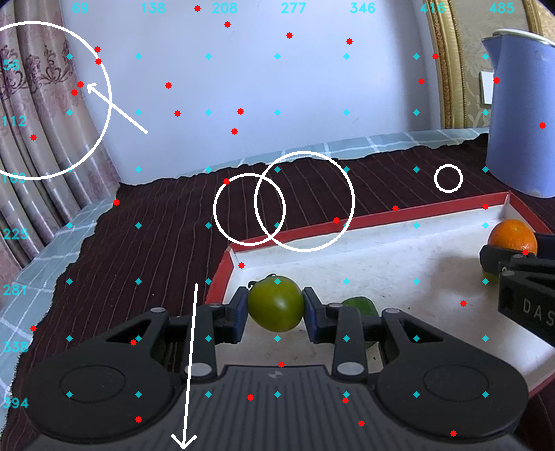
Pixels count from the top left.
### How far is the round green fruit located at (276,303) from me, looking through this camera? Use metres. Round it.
0.13 meters

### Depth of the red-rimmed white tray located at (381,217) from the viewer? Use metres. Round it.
0.23 meters

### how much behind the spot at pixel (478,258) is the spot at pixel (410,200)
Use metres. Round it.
0.10 meters

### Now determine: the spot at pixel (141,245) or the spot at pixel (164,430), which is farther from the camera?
the spot at pixel (141,245)

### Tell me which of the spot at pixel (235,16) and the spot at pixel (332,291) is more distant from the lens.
the spot at pixel (235,16)

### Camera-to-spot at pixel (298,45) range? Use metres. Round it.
0.59 meters

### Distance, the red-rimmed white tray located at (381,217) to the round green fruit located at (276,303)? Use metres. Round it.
0.15 meters

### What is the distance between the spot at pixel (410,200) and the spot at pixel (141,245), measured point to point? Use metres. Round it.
0.39 meters

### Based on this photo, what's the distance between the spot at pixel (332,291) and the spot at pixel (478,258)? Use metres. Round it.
0.15 meters

